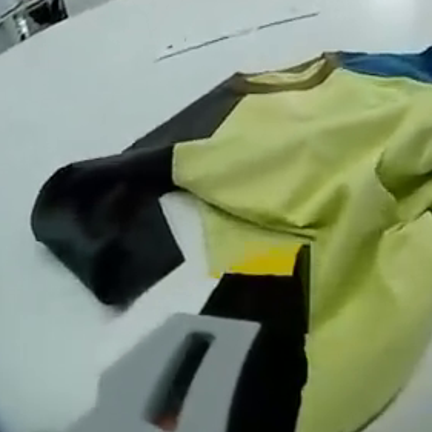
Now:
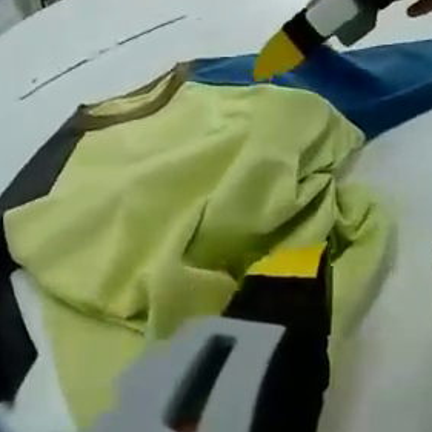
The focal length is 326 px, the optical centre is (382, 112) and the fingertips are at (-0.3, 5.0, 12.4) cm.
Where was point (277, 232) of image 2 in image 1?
[429, 174]
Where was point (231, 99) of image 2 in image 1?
[378, 85]
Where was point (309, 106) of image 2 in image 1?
out of view
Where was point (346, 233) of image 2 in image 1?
out of view
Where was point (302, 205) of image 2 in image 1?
out of view
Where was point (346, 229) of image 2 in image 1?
out of view
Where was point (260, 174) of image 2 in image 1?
[421, 135]
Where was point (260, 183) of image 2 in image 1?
[421, 141]
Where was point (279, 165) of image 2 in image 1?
out of view
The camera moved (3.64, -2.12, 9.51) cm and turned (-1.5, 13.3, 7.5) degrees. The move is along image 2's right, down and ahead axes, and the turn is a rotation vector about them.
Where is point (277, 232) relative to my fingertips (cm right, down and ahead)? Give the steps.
Same point in image 1: (429, 174)
Lens distortion: too large to triangulate
Estimated depth ≈ 15.3 cm
Right of the camera ≈ -5.4 cm
Down from the camera ≈ 6.2 cm
Offset = (right, down, depth) − fingertips = (-5.4, 6.2, 15.3) − (-0.3, 5.0, 12.4) = (-5.1, 1.2, 2.9) cm
Between the fingers? no
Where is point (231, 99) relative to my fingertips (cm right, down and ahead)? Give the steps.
Same point in image 1: (378, 85)
Lens distortion: too large to triangulate
Estimated depth ≈ 24.1 cm
Right of the camera ≈ -12.1 cm
Down from the camera ≈ -1.0 cm
Offset = (right, down, depth) − fingertips = (-12.1, -1.0, 24.1) − (-0.3, 5.0, 12.4) = (-11.8, -6.0, 11.7) cm
Between the fingers? no
